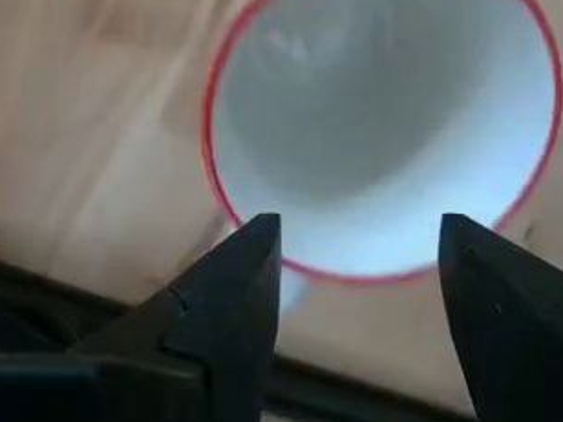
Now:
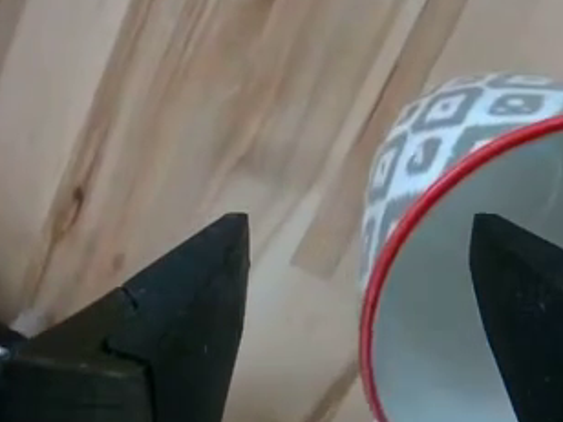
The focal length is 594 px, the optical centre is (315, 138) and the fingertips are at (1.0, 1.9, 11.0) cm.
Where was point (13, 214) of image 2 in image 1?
out of view
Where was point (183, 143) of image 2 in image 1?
[49, 8]
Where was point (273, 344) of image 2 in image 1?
[144, 201]
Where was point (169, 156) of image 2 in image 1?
[34, 21]
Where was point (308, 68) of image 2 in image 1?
out of view
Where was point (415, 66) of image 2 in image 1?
out of view
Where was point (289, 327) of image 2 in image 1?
[160, 184]
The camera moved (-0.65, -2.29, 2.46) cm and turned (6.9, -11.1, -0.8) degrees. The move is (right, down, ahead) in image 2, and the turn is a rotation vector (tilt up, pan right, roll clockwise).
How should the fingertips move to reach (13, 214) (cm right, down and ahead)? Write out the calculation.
Match in image 1: out of view, so can't triangulate
Depth: about 21.6 cm
Right of the camera = (x - centre x) * depth / focal length = (13 - 315) * 21.6 / 594 = -11.0 cm
Down from the camera = (y - centre y) * depth / focal length = (214 - 138) * 21.6 / 594 = 2.8 cm
From the fingertips = (right, down, depth) - fingertips = (-11.0, 2.8, 21.6) - (1.0, 1.9, 11.0) = (-12.0, 0.9, 10.6) cm
Between the fingers? no
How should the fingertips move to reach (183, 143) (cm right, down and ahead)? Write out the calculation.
Match in image 1: (49, 8)
Lens distortion: small
Corrected for the turn = (49, 8) rotated by (-6.9, 11.1, 0.8) degrees = (182, 85)
Shift in y = 85 - 143 = -58 px
Pixels from centre = 85 - 138 = -53 px
Depth = (focal length * move down - pixels from centre * move ahead) / shift = (594 * (-2.29) - (-53) * 2.46) / (-58) = (-1360.26 - (-130.38)) / (-58) = -1229.88 / (-58) = 21.2 cm
Right of the camera = (x - centre x) * depth / focal length = (183 - 315) * 21.2 / 594 = -4.7 cm
Down from the camera = (y - centre y) * depth / focal length = (143 - 138) * 21.2 / 594 = 0.2 cm
From the fingertips = (right, down, depth) - fingertips = (-4.7, 0.2, 21.2) - (1.0, 1.9, 11.0) = (-5.7, -1.7, 10.2) cm
Between the fingers? no
